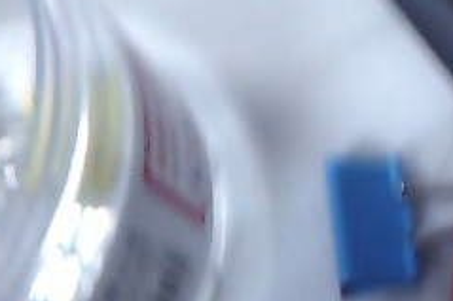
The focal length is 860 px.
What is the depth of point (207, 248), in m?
0.161
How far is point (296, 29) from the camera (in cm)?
18.9
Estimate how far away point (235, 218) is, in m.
0.174
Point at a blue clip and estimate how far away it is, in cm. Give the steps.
Location: (368, 186)
Edges: (365, 155), (380, 287)
Size in the image = sqrt((380 - 365)^2 + (287 - 155)^2) = 133 px
Physical size: about 2.6 cm
Depth = focal length * physical size / size in the image = 860 * 2.6 / 133 = 16.8 cm
